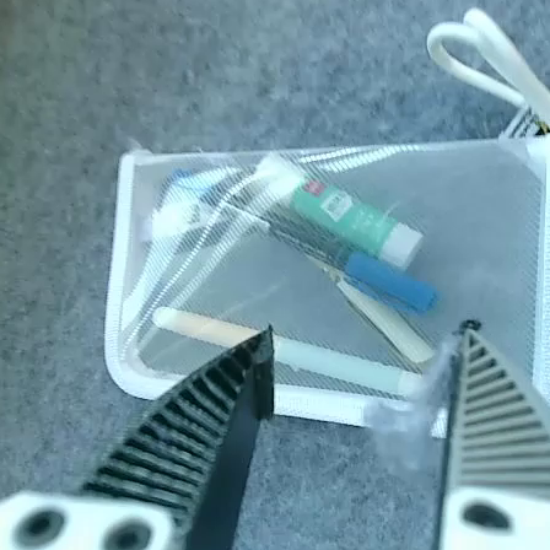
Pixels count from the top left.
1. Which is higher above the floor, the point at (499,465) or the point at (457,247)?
The point at (499,465).
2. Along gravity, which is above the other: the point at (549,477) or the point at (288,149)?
The point at (549,477).
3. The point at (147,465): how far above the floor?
17.4 cm.
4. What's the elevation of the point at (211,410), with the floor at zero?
15.9 cm.
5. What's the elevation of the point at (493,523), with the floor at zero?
17.1 cm.
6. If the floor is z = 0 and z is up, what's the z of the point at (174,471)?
17.4 cm.
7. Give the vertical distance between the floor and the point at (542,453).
15.8 cm.
